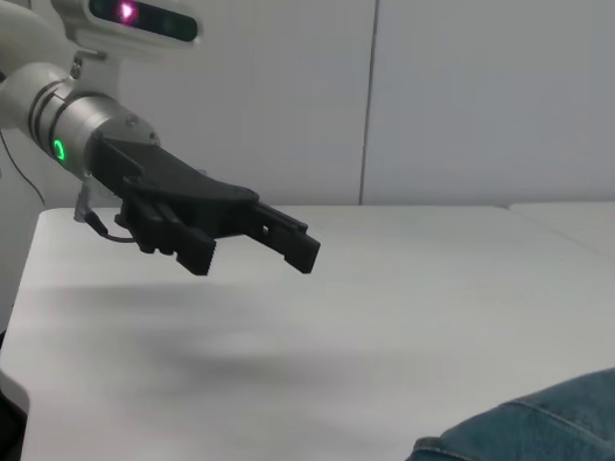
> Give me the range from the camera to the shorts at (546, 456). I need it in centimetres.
35.2 cm
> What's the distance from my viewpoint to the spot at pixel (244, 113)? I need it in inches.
31.9 in
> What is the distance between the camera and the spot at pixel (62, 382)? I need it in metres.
0.429 m
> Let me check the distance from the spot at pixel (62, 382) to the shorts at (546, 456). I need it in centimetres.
27.9 cm
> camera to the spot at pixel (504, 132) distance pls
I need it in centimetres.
88.0 cm
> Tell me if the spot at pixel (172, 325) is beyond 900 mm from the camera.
No
